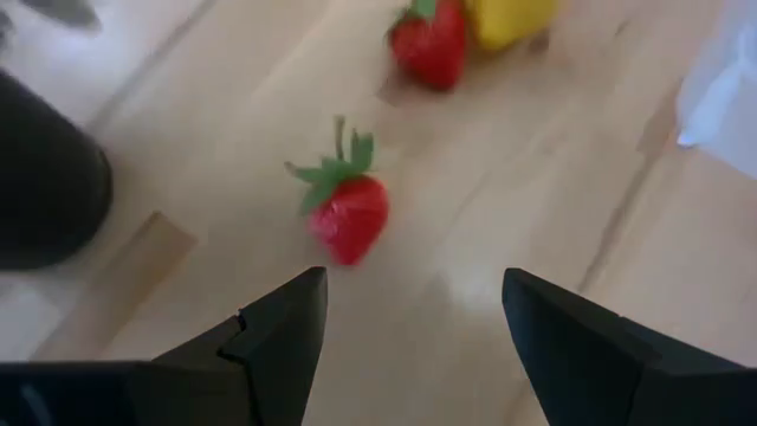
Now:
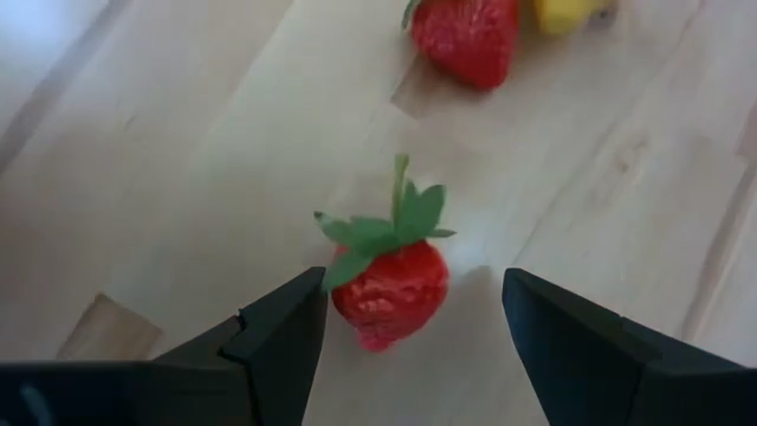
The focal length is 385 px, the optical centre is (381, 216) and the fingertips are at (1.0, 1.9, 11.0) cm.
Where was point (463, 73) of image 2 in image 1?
[424, 76]
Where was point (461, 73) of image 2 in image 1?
[424, 76]
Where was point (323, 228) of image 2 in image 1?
[296, 174]
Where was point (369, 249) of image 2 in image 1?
[330, 183]
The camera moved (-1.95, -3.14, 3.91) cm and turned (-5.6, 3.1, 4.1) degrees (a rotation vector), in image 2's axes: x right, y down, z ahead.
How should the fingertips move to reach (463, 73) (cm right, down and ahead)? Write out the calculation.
Same point in image 1: (424, 76)
Lens distortion: small
Without the rotation = (424, 76) rotated by (5.6, -3.1, -4.1) degrees = (393, 30)
Shift in x = 393 - 463 = -70 px
Pixels from centre = 393 - 381 = 12 px
Depth = (focal length · move right - pixels from centre · move ahead) / shift = (385 · (-1.95) - 12 · 3.91) / (-70) = (-750.75 - 46.92) / (-70) = -797.67 / (-70) = 11.4 cm
Right of the camera = (x - centre x) · depth / focal length = (463 - 381) · 11.4 / 385 = 2.4 cm
Down from the camera = (y - centre y) · depth / focal length = (73 - 216) · 11.4 / 385 = -4.2 cm
Offset = (right, down, depth) - fingertips = (2.4, -4.2, 11.4) - (1.0, 1.9, 11.0) = (1.4, -6.1, 0.4) cm
Between the fingers? no
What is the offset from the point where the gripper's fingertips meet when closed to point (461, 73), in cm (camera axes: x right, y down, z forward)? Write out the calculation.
Same point in image 1: (424, 76)
Lens distortion: small
Without the rotation = (424, 76) rotated by (5.6, -3.1, -4.1) degrees = (393, 30)
Shift in x = 393 - 461 = -68 px
Pixels from centre = 393 - 381 = 12 px
Depth = (focal length · move right - pixels from centre · move ahead) / shift = (385 · (-1.95) - 12 · 3.91) / (-68) = (-750.75 - 46.92) / (-68) = -797.67 / (-68) = 11.7 cm
Right of the camera = (x - centre x) · depth / focal length = (461 - 381) · 11.7 / 385 = 2.4 cm
Down from the camera = (y - centre y) · depth / focal length = (73 - 216) · 11.7 / 385 = -4.3 cm
Offset = (right, down, depth) - fingertips = (2.4, -4.3, 11.7) - (1.0, 1.9, 11.0) = (1.4, -6.2, 0.7) cm
Between the fingers? no
